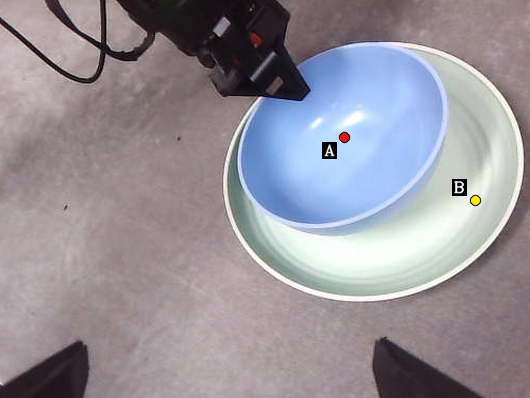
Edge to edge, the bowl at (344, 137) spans fourteen centimetres.
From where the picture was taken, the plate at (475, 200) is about thirty-two centimetres away.
